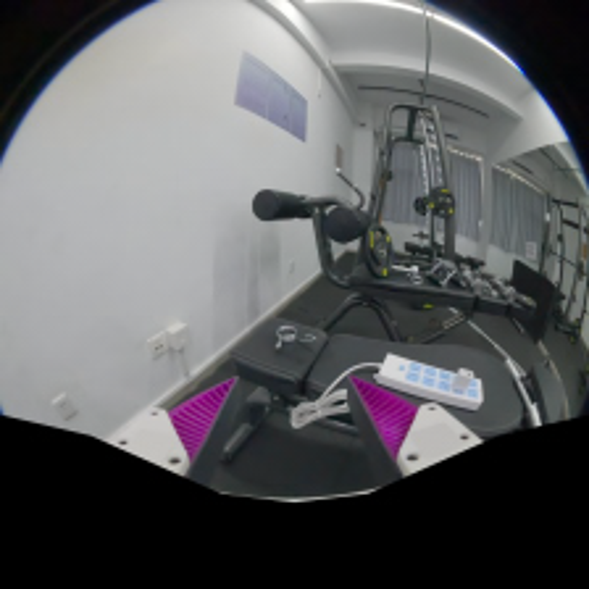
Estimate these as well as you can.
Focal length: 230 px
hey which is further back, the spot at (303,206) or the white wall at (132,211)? the spot at (303,206)
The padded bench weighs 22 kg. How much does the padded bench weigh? The padded bench weighs 22 kg.
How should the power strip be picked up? Grip it across its narrow sides and keep its cable from snagging.
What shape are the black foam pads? They are cylindrical, like short thick rollers.
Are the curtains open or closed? Mostly closed
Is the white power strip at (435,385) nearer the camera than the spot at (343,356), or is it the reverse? the white power strip
